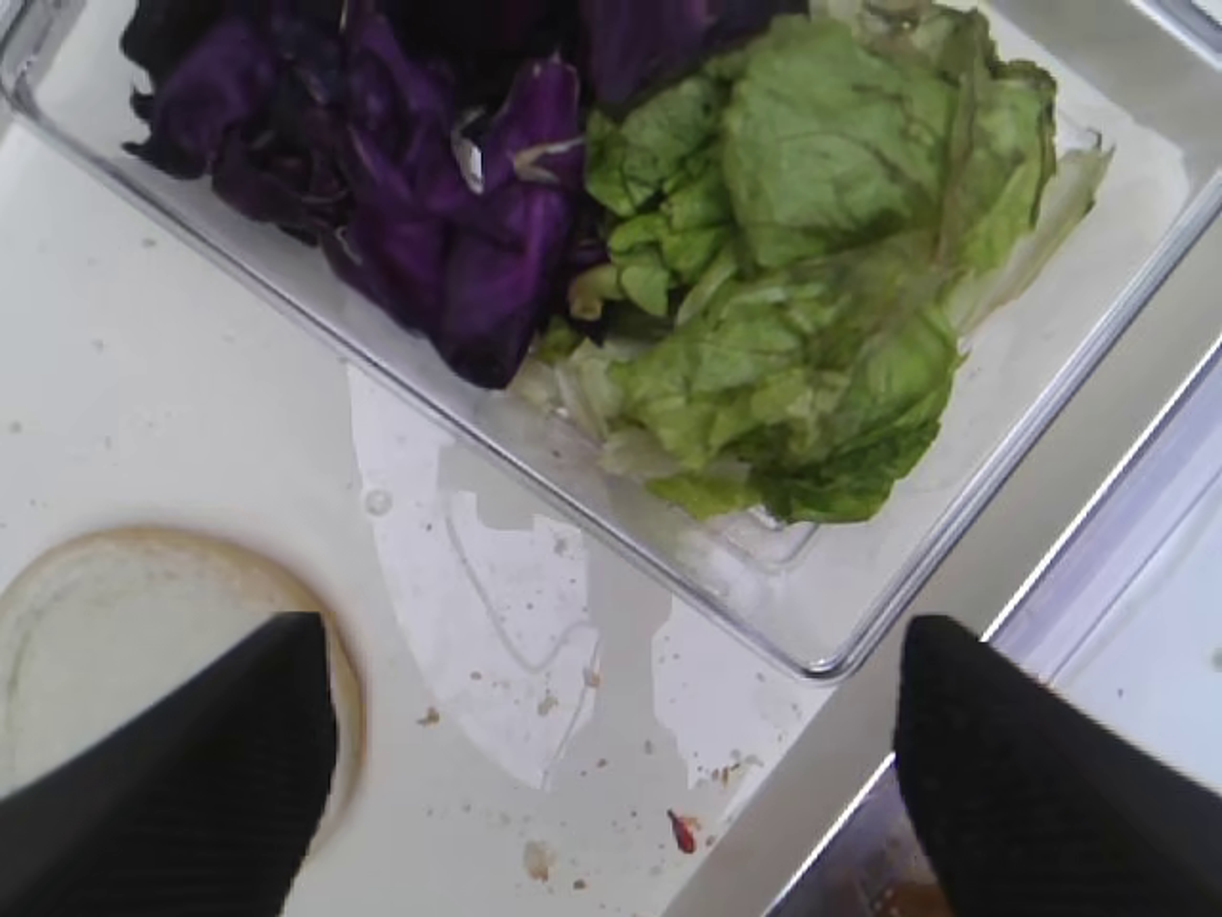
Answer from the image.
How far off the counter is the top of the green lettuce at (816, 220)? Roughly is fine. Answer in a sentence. Its top is 0.05 m up.
